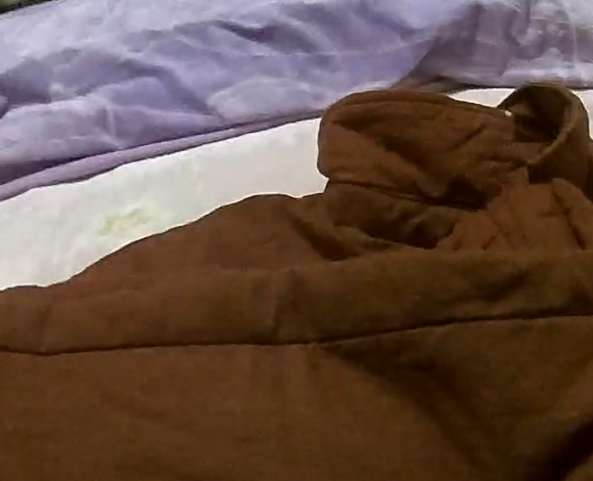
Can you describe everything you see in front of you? A brown garment with a raised collar or hood and a long seam lies across the lower part of the view. Behind it is a white surface with a faint yellowish stain, and rumpled purple fabric stretches across the top.
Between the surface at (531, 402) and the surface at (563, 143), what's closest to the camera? surface at (531, 402)
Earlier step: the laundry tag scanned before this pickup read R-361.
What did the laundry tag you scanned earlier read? The laundry tag read R-361.
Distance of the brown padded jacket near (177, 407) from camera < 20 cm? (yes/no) yes
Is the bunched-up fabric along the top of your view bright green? No, it's light purple.
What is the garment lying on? A white, sheet-like surface.
